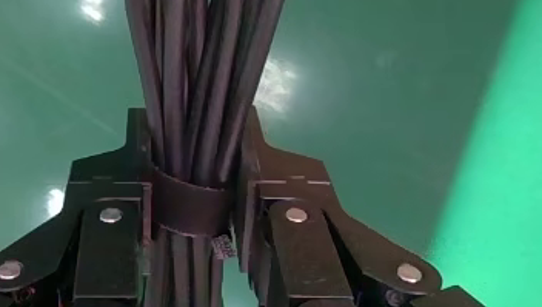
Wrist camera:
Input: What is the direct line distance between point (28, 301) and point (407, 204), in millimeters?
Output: Best guess: 412 mm.
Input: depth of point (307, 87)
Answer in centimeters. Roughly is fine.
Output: Roughly 52 cm.
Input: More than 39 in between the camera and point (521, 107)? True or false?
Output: false
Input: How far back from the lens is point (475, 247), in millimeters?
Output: 471 mm, roughly.
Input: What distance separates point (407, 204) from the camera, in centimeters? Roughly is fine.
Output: Approximately 49 cm.
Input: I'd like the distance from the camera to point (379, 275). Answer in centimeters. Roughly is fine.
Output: Close to 11 cm.
